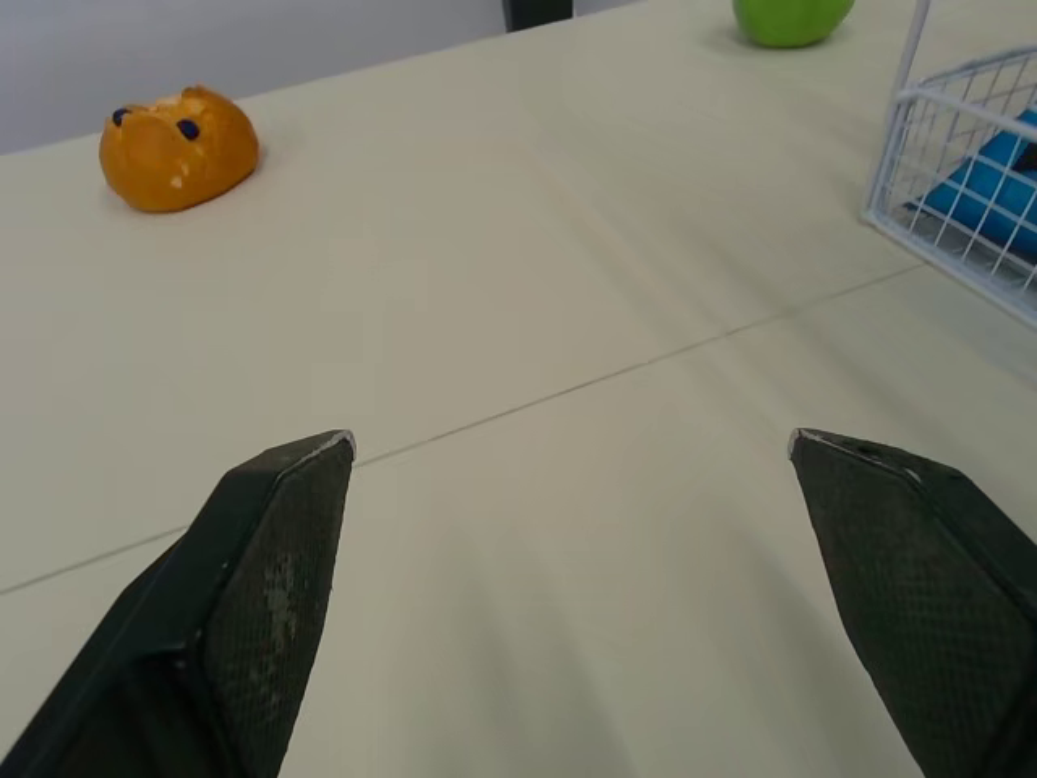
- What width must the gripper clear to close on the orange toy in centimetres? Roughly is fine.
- 8 cm
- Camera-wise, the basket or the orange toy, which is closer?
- the basket
